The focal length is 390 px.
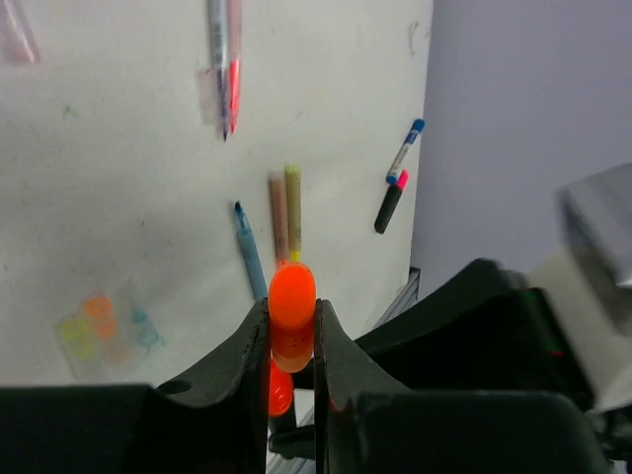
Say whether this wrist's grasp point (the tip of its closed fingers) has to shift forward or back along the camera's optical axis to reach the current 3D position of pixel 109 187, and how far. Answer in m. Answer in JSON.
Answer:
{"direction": "forward", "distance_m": 0.054}

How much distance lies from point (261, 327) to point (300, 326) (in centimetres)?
1.7

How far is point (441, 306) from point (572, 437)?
142mm

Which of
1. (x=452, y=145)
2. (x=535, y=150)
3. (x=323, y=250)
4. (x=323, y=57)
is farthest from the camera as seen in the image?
(x=452, y=145)

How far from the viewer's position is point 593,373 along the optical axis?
0.136 meters

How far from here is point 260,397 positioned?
0.086 meters

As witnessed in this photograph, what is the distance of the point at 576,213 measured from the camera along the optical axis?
0.119 meters

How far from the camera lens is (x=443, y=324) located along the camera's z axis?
16.4cm

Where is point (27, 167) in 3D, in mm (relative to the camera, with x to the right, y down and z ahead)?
(-130, -32, 168)

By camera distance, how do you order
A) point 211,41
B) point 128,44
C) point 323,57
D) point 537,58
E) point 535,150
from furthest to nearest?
1. point 535,150
2. point 537,58
3. point 323,57
4. point 211,41
5. point 128,44

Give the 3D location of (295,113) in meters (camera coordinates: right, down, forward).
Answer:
(-0.023, -0.111, 0.335)

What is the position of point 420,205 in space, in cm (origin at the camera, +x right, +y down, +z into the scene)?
(19.4, -6.8, 76.4)

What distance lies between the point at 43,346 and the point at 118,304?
0.040 m

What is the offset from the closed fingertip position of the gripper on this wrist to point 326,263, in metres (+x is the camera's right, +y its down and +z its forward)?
(0.013, 0.002, 0.295)

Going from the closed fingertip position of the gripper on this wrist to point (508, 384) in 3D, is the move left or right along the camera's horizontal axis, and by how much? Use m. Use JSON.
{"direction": "right", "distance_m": 0.079}

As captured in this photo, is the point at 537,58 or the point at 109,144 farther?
the point at 537,58

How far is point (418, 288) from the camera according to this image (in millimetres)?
840

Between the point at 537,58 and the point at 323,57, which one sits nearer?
the point at 323,57

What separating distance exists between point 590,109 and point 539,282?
0.569m

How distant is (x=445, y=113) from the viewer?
68.2 cm

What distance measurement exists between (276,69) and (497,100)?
47.9 cm

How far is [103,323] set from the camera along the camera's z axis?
0.215 m

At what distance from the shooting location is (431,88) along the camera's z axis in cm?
68.0

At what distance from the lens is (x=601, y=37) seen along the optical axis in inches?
21.50

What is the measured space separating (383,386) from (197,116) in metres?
0.220

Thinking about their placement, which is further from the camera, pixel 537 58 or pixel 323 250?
pixel 537 58

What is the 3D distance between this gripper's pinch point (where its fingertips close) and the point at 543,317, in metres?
0.095
